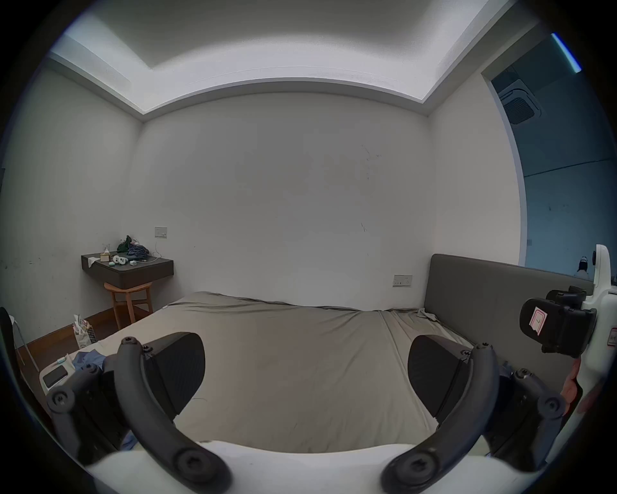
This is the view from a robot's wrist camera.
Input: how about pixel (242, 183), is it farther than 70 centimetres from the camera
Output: yes
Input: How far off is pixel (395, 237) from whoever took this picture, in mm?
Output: 1336 millimetres
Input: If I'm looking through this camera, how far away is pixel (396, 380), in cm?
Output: 55.9 centimetres
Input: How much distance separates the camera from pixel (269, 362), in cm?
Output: 66.9 centimetres
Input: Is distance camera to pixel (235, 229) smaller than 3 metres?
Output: yes
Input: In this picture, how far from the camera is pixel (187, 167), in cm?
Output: 130.8 centimetres
